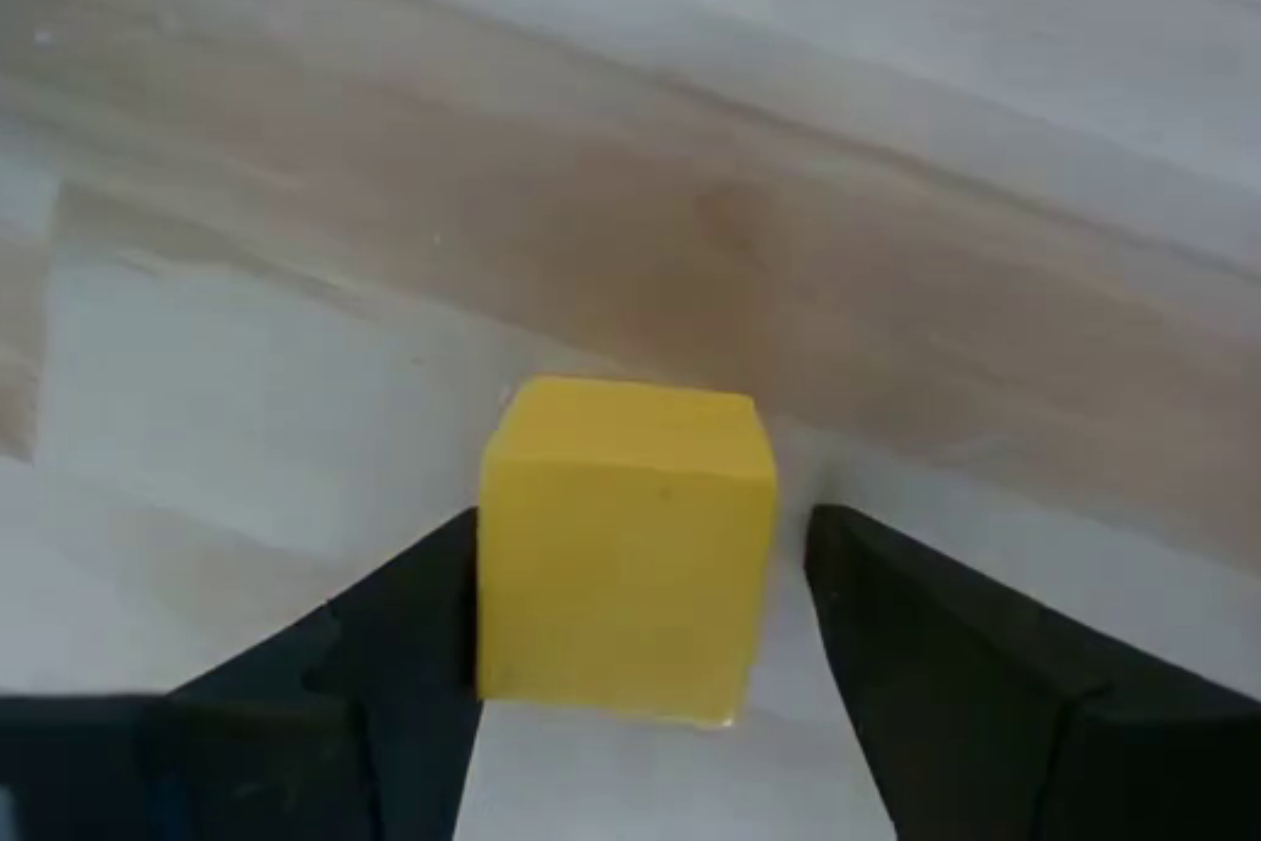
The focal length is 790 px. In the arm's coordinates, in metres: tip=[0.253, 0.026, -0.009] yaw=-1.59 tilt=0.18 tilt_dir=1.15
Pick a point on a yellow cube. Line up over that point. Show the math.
Yellow cube: pixel (629, 482)
Going straight down, the gripper lands at: (667, 538)
Offset right in the picture ≈ -0.002 m
Offset up in the picture ≈ 0.019 m
Picture right, in the arm's axes = (cos(yaw), sin(yaw)) = (cos(-1.59), sin(-1.59)) = (-0.019, -1.000)
Picture up, in the arm's axes = (-sin(yaw), cos(yaw)) = (1.000, -0.019)
Move = offset right × picture right + offset up × picture up = -0.002 × (-0.019, -1.000) + 0.019 × (1.000, -0.019) = (0.019, 0.002) m
Target = tip + move = (0.253, 0.026) + (0.019, 0.002) = (0.272, 0.028) m
Length of the move = √(0.019² + 0.002²) = 0.019 m
Already lined up (within 0.02 m)? 0.019 < 0.02, so yes
